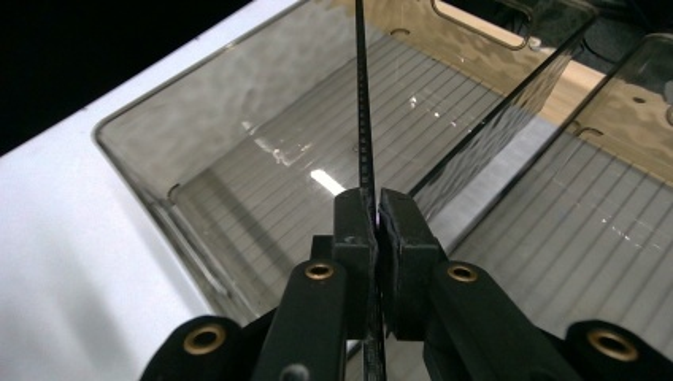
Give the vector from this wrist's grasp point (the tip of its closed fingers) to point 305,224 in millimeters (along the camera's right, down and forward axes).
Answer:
(-29, 17, 121)

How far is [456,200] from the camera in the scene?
0.755 ft

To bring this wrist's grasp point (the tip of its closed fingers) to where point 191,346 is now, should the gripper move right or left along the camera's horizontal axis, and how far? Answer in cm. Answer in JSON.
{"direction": "left", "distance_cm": 3.1}

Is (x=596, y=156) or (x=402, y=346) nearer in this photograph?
(x=402, y=346)

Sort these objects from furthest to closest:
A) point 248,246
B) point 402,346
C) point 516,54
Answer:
point 516,54 → point 248,246 → point 402,346

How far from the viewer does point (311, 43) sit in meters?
0.27

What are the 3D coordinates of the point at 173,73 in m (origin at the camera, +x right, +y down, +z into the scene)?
(-0.154, -0.111, 0.326)

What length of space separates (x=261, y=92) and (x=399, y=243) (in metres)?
0.22

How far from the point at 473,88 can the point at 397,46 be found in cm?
8.0

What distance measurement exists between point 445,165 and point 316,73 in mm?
168

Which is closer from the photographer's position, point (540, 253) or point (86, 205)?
point (540, 253)

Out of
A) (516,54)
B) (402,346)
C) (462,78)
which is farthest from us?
(462,78)

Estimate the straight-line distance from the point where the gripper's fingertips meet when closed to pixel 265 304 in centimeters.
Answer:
12.8

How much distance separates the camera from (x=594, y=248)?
0.20 meters

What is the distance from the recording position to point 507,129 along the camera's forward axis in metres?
0.22

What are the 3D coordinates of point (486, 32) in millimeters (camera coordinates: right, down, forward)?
(116, -121, 264)

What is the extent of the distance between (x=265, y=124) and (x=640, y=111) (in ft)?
0.84

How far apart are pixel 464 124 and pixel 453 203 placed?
2.75 inches

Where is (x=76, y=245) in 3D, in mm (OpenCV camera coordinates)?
(-188, 40, 248)

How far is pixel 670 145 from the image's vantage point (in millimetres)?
214

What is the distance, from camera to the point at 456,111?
0.879 ft

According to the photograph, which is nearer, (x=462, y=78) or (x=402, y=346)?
(x=402, y=346)

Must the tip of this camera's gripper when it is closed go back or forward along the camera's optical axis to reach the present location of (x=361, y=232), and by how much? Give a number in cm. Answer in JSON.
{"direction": "back", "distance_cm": 3.5}

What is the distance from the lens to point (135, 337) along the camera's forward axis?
21.1cm

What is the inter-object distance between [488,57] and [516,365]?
27.5 centimetres

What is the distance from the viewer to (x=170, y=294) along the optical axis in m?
0.22

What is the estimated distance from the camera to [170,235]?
0.16 meters
